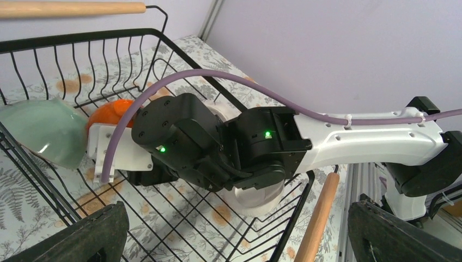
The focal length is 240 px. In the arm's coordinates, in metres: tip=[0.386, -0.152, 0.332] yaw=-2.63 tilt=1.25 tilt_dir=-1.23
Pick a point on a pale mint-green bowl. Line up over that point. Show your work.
Pale mint-green bowl: at (43, 123)
Where the gripper would land: below the image
Gap right in the image ~ -0.169 m
Gap up in the image ~ 0.172 m
Image right, in the arm's axes = (cos(yaw), sin(yaw)) = (cos(-2.63), sin(-2.63)) = (-0.872, -0.490)
Image up, in the arm's axes = (-sin(yaw), cos(yaw)) = (0.490, -0.872)
Move = gap right * image right + gap up * image up = -0.169 * (-0.872, -0.490) + 0.172 * (0.490, -0.872) = (0.232, -0.067) m
Target = tip + move = (0.386, -0.152) + (0.232, -0.067) = (0.618, -0.219) m
Distance to move = sqrt(0.232**2 + (-0.067)**2) = 0.241 m
Lined up before moving (within 0.02 m)? 0.241 >= 0.02, so no
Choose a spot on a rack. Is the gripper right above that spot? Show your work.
Rack: at (188, 228)
Where the gripper would land: below the image
Gap right in the image ~ 0.067 m
Gap up in the image ~ 0.123 m
Image right, in the arm's axes = (cos(yaw), sin(yaw)) = (cos(-2.63), sin(-2.63)) = (-0.872, -0.490)
Image up, in the arm's axes = (-sin(yaw), cos(yaw)) = (0.490, -0.872)
Move = gap right * image right + gap up * image up = 0.067 * (-0.872, -0.490) + 0.123 * (0.490, -0.872) = (0.002, -0.140) m
Target = tip + move = (0.386, -0.152) + (0.002, -0.140) = (0.388, -0.292) m
Distance to move = sqrt(0.002**2 + (-0.140)**2) = 0.140 m
Lined up (within 0.02 m)? 0.140 >= 0.02, so no
